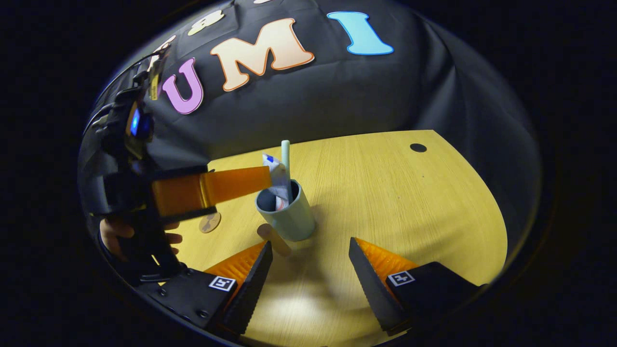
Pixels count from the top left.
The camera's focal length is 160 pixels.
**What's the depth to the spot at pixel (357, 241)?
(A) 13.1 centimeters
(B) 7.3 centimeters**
(A)

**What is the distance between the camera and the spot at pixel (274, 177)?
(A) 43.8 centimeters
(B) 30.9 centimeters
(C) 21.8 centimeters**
(C)

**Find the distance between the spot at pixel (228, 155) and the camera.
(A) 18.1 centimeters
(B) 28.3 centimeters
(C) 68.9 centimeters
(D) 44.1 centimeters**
(C)

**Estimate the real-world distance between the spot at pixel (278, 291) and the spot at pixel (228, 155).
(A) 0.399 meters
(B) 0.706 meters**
(B)

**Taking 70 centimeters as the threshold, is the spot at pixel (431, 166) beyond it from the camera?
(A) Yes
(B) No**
(B)

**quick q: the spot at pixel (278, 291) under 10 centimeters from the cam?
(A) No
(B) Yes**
(A)

